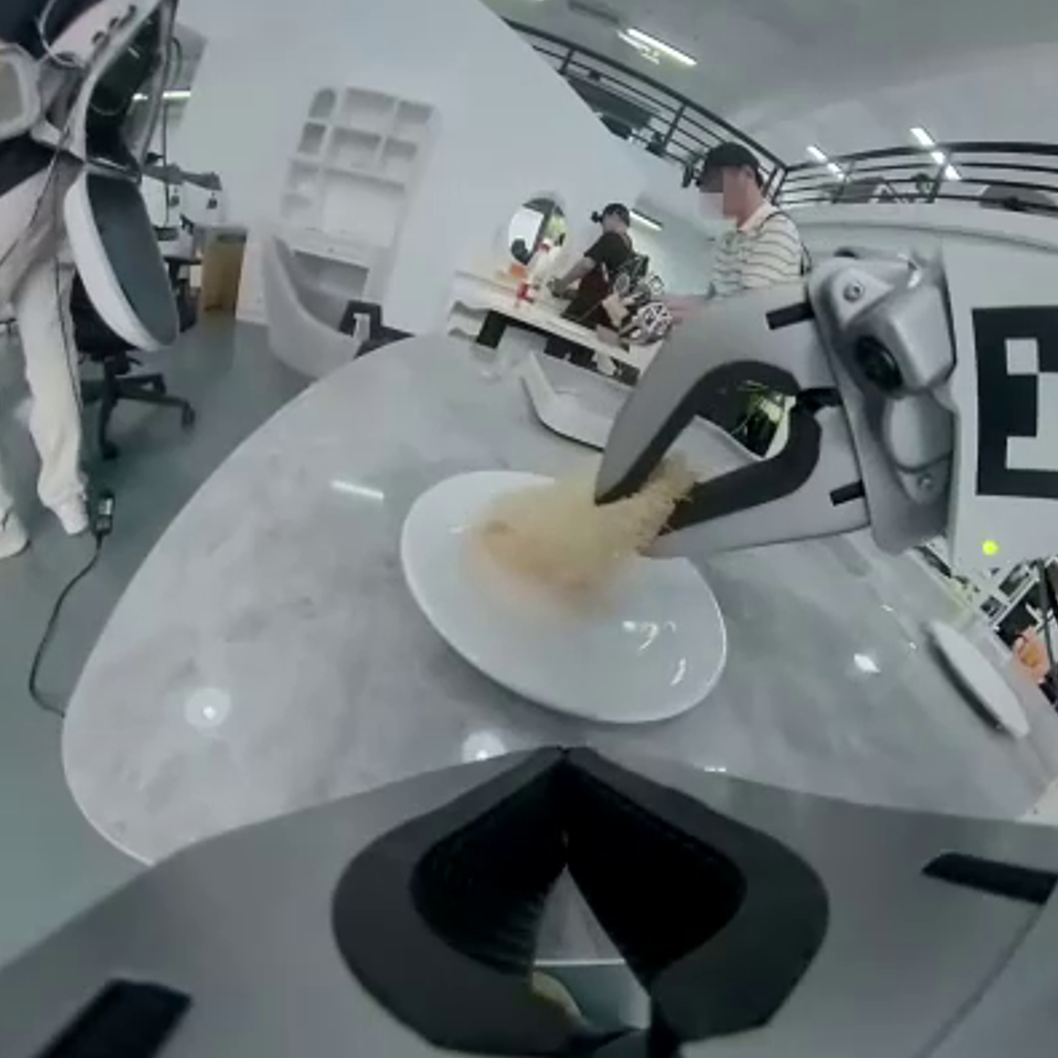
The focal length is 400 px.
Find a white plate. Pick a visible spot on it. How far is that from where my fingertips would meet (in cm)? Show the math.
Where the fingertips would meet: at (585, 736), depth ≈ 11.0 cm
White plate: at (636, 660), depth ≈ 16.0 cm
Forward = object depth - fingertip depth = 16.0 - 11.0 = 5.0 cm
Right of the fingertips ≈ 2.4 cm
Down from the fingertips ≈ -0.9 cm
Straight-line distance = √(forward² + right² + down²) = √(5.0² + 2.4² + (-0.9)²) = 5.6 cm
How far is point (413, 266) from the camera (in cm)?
268.2
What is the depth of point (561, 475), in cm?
28.7
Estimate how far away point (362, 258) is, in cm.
230.6
